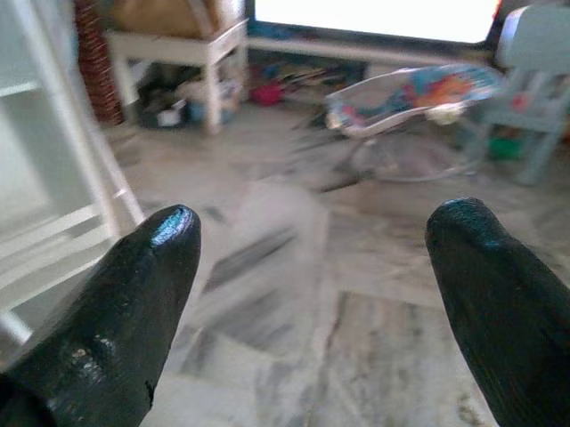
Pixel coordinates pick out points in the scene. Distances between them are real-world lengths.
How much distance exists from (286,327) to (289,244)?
30.1 cm

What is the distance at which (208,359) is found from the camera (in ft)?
2.83

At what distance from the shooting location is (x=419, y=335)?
931 mm

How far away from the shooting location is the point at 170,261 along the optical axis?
0.08 meters

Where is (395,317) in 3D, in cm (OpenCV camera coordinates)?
(30.0, 28.8, 96.8)

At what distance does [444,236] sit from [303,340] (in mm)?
876

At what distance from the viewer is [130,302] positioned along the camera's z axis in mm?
63

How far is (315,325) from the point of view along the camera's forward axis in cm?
94.0

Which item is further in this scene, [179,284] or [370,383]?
[370,383]

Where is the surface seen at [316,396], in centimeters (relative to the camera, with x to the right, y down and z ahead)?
(7.4, 42.1, 81.4)

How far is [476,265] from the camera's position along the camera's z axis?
78 millimetres

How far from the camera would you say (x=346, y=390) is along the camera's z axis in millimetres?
825

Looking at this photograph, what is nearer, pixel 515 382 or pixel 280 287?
pixel 515 382

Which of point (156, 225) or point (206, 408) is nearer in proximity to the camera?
point (156, 225)

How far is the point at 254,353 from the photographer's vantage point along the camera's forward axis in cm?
87.6
